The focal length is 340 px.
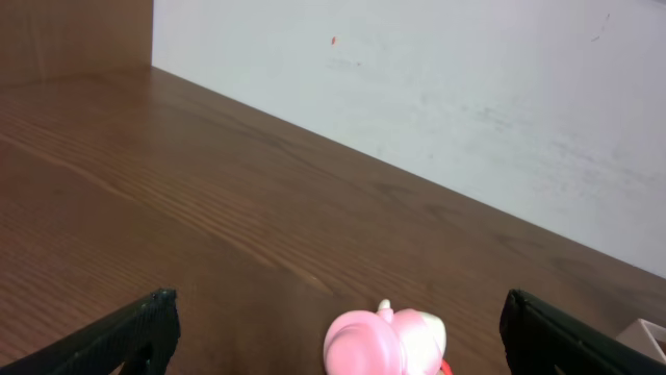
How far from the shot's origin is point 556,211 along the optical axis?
584 millimetres

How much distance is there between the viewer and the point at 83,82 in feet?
1.803

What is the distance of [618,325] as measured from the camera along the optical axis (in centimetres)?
42.7

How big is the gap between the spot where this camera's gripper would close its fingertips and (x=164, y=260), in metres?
0.263

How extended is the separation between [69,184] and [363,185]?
0.372 metres

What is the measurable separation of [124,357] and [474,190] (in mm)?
613

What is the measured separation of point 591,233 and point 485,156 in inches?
9.06

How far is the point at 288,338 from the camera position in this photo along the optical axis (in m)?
0.279

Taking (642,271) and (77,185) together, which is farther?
(642,271)

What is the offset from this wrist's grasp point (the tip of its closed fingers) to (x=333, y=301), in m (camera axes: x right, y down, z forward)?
(-0.001, 0.075, 0.229)

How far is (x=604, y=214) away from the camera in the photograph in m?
0.561

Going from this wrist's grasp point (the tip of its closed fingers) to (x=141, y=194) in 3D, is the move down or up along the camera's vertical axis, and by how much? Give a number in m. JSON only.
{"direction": "up", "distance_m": 0.027}

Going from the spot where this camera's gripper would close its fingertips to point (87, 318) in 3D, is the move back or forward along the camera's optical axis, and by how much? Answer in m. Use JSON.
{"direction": "forward", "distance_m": 0.148}

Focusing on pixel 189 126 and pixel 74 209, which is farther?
pixel 189 126

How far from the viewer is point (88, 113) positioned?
0.475m

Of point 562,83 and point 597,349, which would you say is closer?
point 597,349

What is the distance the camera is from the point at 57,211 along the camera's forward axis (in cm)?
31.5

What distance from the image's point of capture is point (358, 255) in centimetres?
39.3

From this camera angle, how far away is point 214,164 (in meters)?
0.462

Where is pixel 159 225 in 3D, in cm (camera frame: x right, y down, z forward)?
(-17.7, 3.8, 33.9)

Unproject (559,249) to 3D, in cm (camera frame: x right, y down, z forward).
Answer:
(36.9, 10.1, 55.2)

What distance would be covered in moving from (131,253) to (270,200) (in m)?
0.169

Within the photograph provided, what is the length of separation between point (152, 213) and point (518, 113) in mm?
537

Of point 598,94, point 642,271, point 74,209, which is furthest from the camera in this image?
point 642,271

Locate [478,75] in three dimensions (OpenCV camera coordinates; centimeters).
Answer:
(22.6, -17.7, 53.1)

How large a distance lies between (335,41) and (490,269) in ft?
1.415

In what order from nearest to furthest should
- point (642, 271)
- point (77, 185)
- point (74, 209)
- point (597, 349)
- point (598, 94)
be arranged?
point (597, 349)
point (74, 209)
point (77, 185)
point (598, 94)
point (642, 271)
